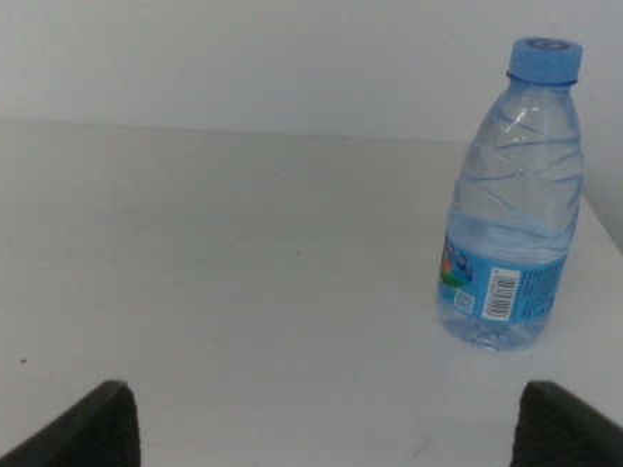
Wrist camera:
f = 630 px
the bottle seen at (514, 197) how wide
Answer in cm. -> 6.1 cm.
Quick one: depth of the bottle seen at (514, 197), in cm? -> 31.8 cm.
